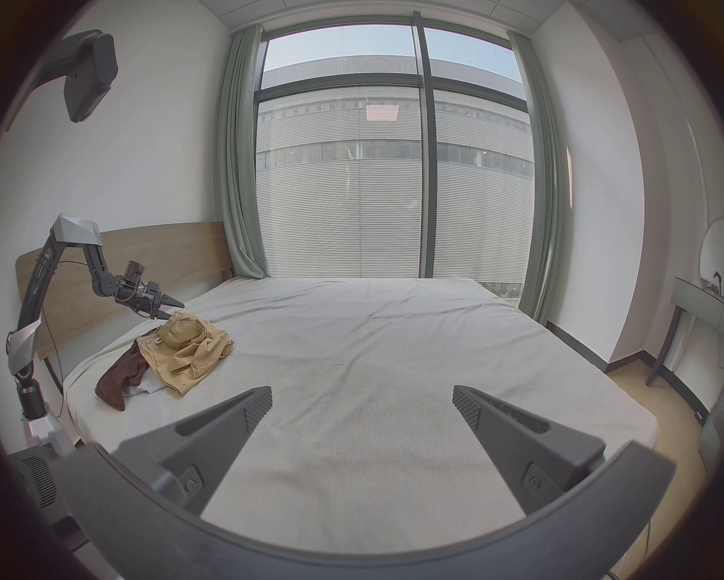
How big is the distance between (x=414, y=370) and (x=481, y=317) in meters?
0.492

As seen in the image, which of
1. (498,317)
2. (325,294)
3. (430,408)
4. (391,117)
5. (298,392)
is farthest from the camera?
(391,117)

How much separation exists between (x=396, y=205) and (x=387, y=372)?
130.7 centimetres

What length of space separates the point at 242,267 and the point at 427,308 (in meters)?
1.366

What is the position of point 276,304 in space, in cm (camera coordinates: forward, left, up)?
(95.1, 43.3, -6.9)

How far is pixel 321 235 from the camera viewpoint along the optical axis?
1524mm

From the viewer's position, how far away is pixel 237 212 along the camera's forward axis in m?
1.277

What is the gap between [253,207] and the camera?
131.0 centimetres

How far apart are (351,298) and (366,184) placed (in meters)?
0.942

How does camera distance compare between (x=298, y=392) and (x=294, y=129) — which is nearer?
(x=298, y=392)

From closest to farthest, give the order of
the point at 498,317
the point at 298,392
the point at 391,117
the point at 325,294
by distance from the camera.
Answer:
the point at 298,392 → the point at 498,317 → the point at 325,294 → the point at 391,117

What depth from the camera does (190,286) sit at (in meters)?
1.087

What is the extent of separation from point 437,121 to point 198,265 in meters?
2.042

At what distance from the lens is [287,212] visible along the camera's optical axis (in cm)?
148.1

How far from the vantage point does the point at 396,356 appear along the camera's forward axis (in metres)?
0.559

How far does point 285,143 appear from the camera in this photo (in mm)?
1316

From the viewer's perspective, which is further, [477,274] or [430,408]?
[477,274]

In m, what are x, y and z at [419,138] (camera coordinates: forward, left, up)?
(1.271, -0.464, 1.196)

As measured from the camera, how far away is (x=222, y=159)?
1135mm

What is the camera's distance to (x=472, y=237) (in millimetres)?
1369

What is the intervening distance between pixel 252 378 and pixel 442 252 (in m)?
1.421

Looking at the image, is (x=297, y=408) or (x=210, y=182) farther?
(x=210, y=182)

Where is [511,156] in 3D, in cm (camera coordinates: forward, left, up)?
(114.7, -122.5, 109.1)
